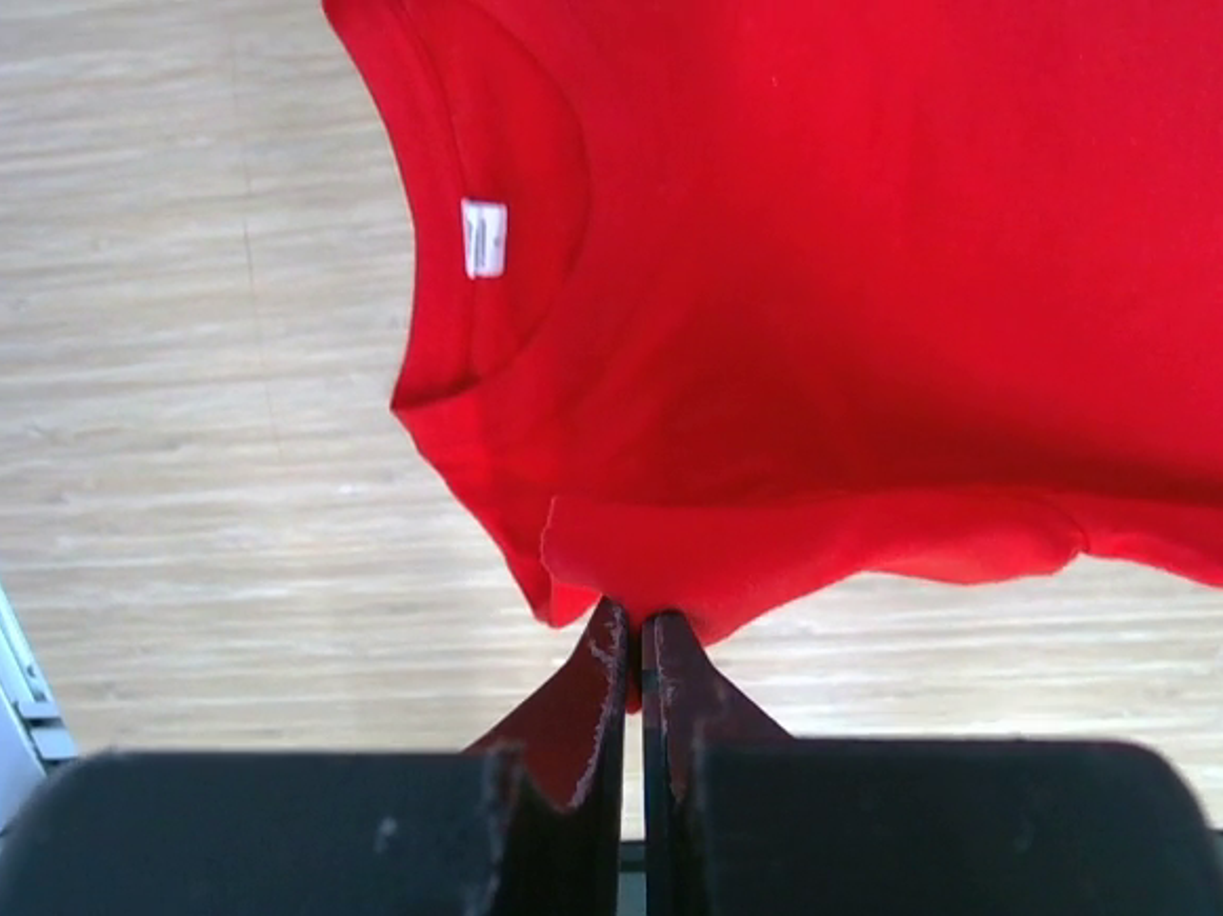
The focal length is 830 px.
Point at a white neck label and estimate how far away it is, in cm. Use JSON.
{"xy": [485, 234], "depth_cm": 31.0}
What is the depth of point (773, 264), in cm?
31.5
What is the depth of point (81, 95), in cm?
31.8
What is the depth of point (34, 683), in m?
0.448
